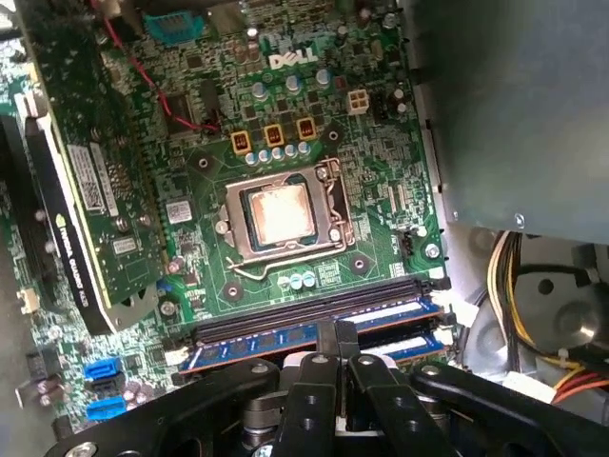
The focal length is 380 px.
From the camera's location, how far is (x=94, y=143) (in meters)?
0.160

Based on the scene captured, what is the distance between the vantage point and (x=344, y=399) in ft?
0.399

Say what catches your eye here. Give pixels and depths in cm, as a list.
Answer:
- green motherboard (381, 162): 21.5 cm
- grey power supply (513, 106): 14.1 cm
- processor socket (280, 214): 21.0 cm
- graphics card (85, 182): 14.7 cm

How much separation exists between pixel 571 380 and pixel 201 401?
196 millimetres

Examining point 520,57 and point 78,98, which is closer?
point 520,57

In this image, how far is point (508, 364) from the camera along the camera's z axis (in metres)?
0.225

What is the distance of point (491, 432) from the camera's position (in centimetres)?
9.4

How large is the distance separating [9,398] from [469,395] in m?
0.224

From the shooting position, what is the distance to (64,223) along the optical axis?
0.143 m

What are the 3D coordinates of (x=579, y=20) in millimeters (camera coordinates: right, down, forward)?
(77, -59, 104)

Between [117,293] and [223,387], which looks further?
[117,293]

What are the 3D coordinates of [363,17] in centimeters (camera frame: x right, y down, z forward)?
(3.1, -11.4, 19.9)

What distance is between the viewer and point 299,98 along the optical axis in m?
0.210

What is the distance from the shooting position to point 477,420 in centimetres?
9.7

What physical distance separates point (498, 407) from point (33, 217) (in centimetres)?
23.1

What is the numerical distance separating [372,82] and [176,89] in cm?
11.0

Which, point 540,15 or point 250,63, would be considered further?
point 250,63

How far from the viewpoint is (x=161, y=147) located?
0.691ft
